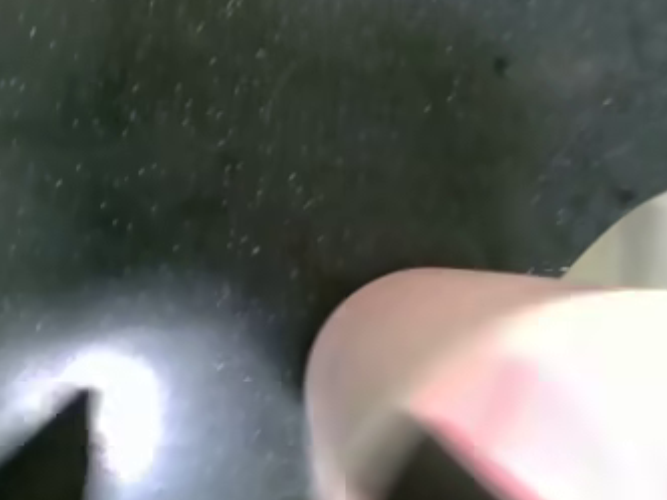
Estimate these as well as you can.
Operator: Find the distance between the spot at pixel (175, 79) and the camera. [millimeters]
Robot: 141 millimeters, roughly.
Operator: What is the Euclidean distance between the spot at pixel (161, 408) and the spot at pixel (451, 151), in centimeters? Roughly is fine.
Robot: About 10 centimeters.
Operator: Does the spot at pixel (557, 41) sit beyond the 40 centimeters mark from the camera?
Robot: No.
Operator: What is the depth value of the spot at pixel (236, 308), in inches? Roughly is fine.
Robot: It's 6 inches away.
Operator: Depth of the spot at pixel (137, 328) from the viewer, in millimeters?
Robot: Roughly 146 millimeters from the viewpoint.
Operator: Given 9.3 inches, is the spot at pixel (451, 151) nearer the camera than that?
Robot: Yes.
